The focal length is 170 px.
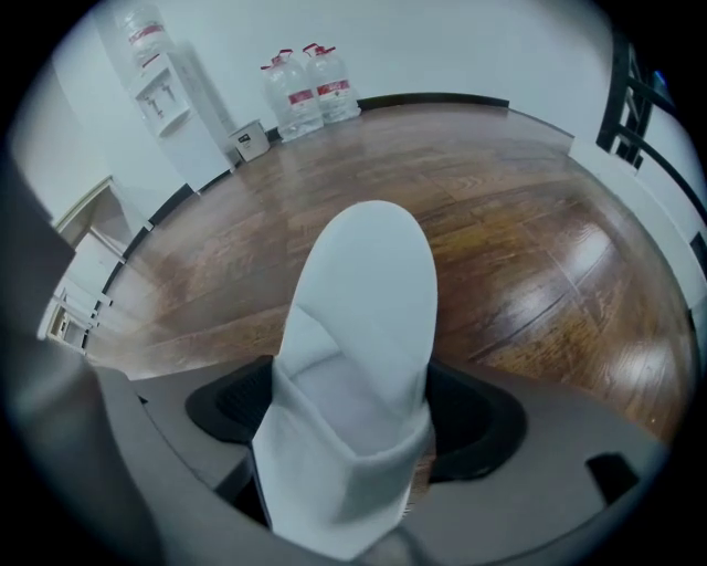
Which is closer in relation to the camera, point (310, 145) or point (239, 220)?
point (239, 220)

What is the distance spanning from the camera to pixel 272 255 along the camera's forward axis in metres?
0.23

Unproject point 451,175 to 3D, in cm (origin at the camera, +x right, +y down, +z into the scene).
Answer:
(18.1, -19.1, 24.7)

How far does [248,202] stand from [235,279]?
264 millimetres

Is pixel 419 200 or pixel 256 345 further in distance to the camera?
pixel 419 200

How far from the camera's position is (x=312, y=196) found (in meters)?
0.29

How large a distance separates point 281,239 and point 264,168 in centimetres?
52.0

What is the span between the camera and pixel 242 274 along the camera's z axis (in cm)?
22.2

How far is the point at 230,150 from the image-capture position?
76.7 cm

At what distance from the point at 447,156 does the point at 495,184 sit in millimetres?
137

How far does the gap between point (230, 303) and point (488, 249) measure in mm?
331

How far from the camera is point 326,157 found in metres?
0.41

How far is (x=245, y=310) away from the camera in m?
0.19

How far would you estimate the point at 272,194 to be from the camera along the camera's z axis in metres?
0.35

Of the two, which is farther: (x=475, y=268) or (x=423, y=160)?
(x=423, y=160)

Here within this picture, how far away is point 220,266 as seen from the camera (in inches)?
9.80

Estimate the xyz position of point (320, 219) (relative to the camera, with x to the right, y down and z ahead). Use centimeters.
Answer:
(-4.7, -9.4, 24.6)

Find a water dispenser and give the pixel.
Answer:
[155, 82]
